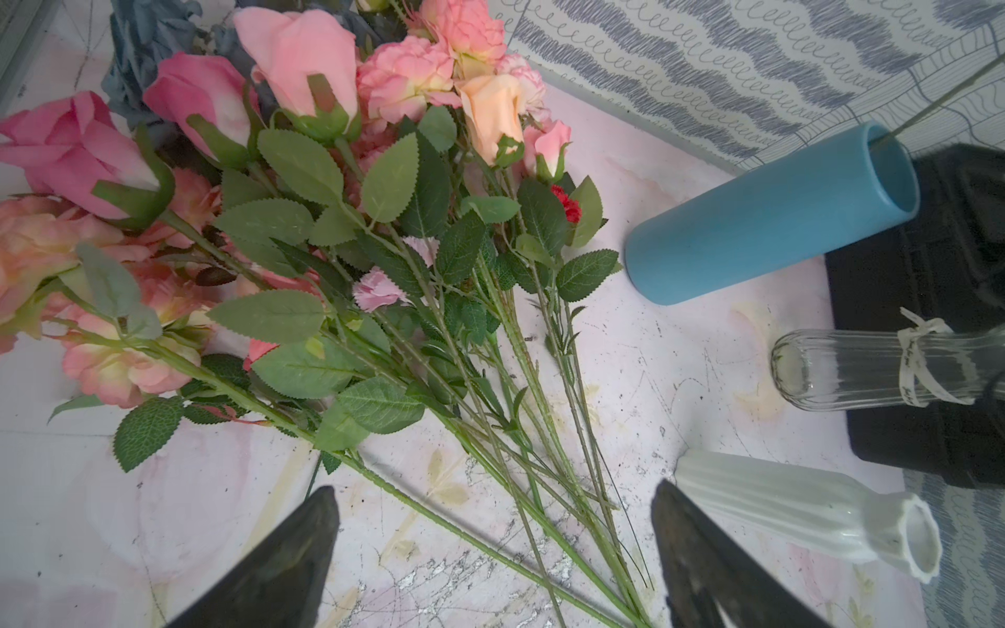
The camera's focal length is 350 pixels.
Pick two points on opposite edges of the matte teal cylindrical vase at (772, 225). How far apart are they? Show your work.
True size ≈ 8.0 cm
Opposite edges: (751, 171), (788, 265)
Size in pixels = sqrt((788 - 751)^2 + (265 - 171)^2) = 101 px
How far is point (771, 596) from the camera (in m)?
0.06
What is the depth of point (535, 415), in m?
0.32
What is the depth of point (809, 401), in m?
0.46
